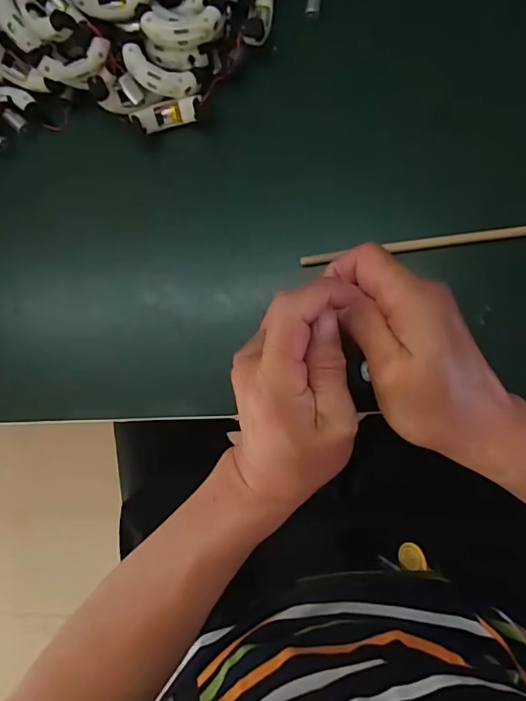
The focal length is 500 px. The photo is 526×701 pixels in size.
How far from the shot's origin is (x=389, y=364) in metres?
0.258

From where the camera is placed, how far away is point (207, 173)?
0.424 m

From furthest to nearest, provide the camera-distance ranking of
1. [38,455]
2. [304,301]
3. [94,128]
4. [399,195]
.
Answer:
[38,455] → [399,195] → [94,128] → [304,301]

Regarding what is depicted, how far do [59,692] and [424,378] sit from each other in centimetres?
28.0

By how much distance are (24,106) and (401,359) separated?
1.086ft

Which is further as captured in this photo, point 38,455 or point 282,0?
point 38,455

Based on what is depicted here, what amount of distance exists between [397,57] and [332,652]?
604mm

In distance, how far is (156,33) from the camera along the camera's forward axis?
339mm

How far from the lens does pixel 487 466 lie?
26.3 centimetres

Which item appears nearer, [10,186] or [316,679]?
[316,679]

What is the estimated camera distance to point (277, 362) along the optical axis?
0.242 metres

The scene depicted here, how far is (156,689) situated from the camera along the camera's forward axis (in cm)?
31.7

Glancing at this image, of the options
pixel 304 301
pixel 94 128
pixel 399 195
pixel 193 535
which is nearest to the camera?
pixel 304 301

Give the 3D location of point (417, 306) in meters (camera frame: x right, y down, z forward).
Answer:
(0.079, -0.022, 0.258)

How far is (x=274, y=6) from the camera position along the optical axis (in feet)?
1.210

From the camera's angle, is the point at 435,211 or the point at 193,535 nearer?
the point at 193,535

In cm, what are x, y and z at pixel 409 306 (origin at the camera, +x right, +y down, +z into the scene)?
(7.5, -2.2, 25.9)

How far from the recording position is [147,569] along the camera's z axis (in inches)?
12.05

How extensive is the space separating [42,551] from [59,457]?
244 mm

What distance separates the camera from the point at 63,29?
336mm

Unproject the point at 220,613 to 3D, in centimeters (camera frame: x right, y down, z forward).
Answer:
(-4.1, 25.5, 47.4)

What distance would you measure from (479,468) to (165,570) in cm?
19.1

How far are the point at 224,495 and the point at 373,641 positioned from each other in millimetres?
187
